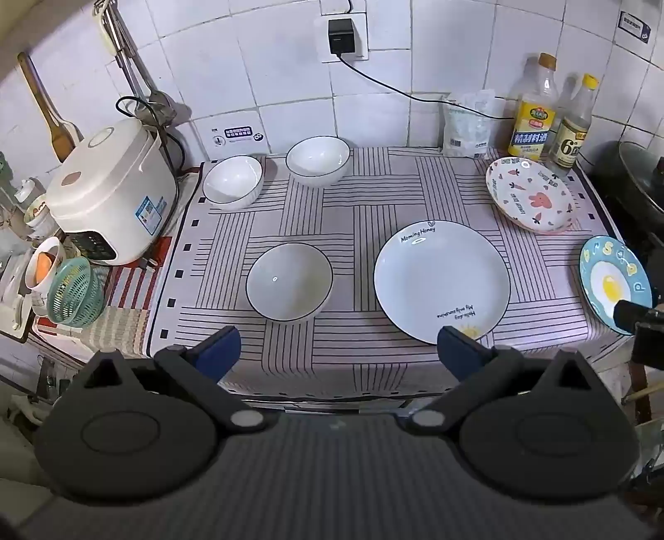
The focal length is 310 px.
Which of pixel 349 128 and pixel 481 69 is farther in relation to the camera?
pixel 349 128

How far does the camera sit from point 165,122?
505 mm

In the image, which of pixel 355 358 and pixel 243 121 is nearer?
pixel 355 358

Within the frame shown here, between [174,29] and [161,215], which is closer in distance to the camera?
[174,29]

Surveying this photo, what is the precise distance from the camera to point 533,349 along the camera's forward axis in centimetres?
38.1

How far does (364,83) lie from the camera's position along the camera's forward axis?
0.499 m

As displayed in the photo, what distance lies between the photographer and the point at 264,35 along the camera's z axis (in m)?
0.409

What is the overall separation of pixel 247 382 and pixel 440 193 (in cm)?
47.7

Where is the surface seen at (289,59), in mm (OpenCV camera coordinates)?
(-78, -350, 455)

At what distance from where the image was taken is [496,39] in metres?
0.381

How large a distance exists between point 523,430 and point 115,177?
56.7 centimetres

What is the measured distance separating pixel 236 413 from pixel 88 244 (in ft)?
1.917

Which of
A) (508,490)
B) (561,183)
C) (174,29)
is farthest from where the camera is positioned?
(561,183)

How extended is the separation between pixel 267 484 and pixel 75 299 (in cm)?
64.7

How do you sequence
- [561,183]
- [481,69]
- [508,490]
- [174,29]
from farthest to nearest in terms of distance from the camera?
1. [561,183]
2. [481,69]
3. [174,29]
4. [508,490]

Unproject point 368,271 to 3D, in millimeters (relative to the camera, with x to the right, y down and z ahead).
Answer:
(52, 16, 479)

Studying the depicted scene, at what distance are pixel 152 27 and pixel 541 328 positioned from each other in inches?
32.27

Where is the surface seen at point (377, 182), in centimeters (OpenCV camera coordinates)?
(8.1, -14.5, 56.4)

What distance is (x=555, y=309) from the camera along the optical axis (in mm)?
403

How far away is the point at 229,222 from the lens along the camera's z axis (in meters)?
0.560

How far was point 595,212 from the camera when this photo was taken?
1.567 feet

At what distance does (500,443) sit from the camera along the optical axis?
4.7 cm
